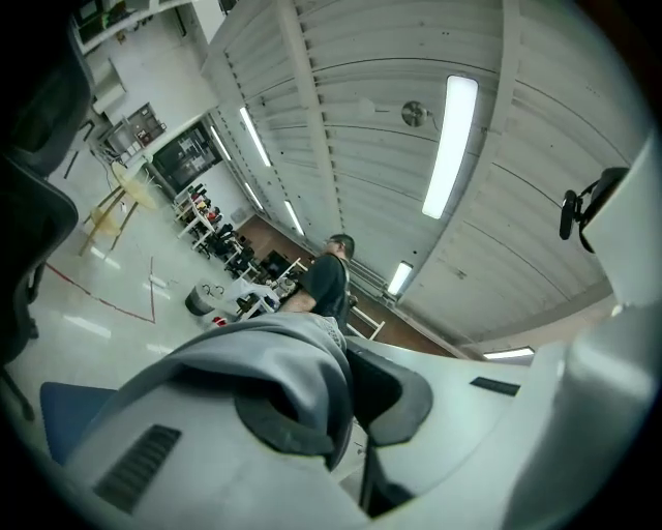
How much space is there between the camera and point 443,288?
8.408 ft

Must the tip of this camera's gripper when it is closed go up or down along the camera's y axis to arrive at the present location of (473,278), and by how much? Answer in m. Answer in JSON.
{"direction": "down", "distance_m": 0.198}

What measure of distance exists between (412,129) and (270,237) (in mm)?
5250

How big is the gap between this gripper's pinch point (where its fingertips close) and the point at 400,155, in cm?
206.8

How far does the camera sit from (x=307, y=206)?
13.411ft

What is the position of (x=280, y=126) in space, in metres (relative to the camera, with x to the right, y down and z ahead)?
(-0.925, -2.565, 2.334)

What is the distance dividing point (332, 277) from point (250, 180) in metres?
5.364

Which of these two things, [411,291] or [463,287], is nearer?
[463,287]

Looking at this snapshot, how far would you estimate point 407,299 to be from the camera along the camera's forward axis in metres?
3.924

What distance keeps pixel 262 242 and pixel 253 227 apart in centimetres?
62.5

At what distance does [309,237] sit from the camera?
5.243 meters

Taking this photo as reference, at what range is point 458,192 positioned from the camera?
4.302ft

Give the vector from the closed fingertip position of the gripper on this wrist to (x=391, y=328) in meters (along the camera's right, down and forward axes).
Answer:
(1.713, 1.799, 3.914)

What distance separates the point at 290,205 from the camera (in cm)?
391.3

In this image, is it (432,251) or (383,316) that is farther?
(383,316)

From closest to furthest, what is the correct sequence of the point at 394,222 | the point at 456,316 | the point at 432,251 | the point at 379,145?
the point at 379,145 → the point at 432,251 → the point at 394,222 → the point at 456,316

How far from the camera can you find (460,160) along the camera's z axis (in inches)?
33.61

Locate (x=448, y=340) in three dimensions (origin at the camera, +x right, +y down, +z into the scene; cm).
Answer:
(322.6, 211.6, 341.2)

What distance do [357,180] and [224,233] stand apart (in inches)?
174.02

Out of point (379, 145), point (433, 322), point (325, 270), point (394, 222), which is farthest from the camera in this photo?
point (433, 322)

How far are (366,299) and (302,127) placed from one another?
4430 millimetres

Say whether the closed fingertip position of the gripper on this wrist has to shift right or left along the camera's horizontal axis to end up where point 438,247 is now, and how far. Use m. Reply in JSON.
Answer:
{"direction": "right", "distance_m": 1.450}

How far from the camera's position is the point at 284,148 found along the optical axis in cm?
279.4

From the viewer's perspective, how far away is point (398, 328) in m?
4.001

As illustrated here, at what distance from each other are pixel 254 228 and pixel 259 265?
4.358ft

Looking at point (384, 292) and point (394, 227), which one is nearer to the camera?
point (394, 227)

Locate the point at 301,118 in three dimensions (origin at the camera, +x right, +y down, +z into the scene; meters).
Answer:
(-0.446, -2.268, 1.926)
